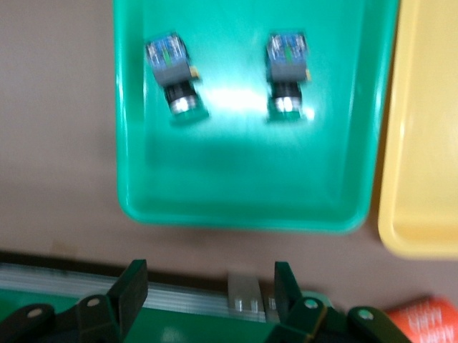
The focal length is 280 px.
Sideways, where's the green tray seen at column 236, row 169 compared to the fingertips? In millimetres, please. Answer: Right 18mm.
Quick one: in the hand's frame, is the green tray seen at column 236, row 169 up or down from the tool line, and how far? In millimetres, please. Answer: Up 48mm.
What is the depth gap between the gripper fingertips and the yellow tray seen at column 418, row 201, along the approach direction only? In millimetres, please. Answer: 132mm.
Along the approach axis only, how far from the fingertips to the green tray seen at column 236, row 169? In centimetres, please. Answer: 13.5cm.
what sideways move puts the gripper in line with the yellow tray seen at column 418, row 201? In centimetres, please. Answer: Right 21.5cm.
